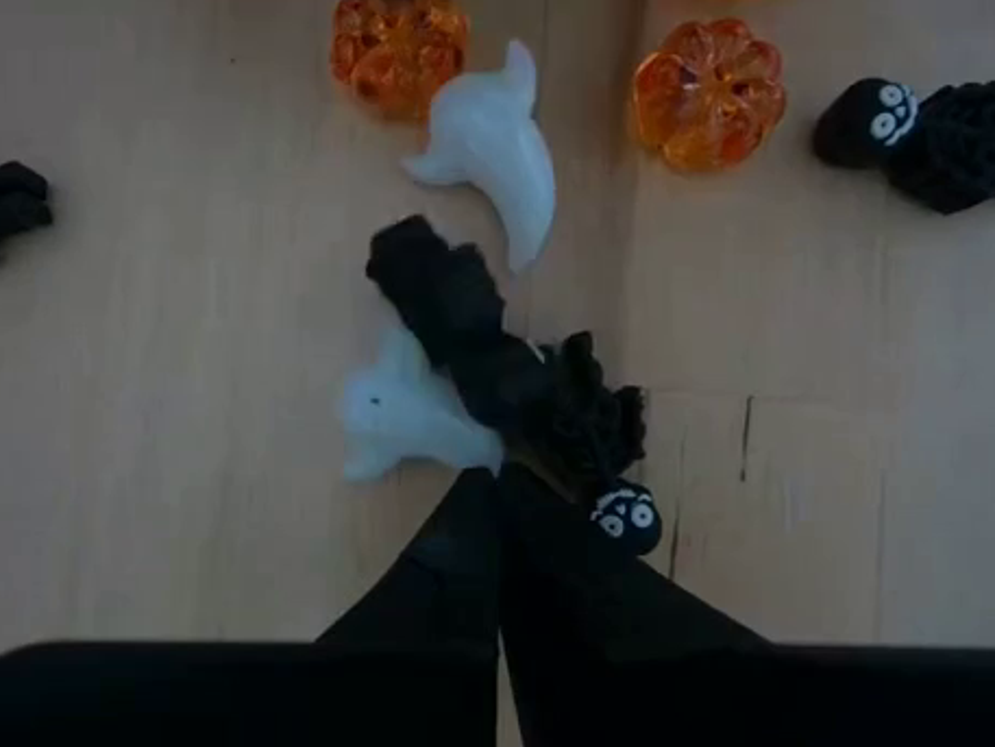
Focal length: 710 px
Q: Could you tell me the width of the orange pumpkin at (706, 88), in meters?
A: 0.023 meters.
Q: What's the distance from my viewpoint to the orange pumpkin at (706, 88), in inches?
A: 4.4 inches.
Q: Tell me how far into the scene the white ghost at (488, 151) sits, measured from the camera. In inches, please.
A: 4.4 inches.
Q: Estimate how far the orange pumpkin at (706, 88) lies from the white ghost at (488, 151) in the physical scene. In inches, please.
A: 1.4 inches.
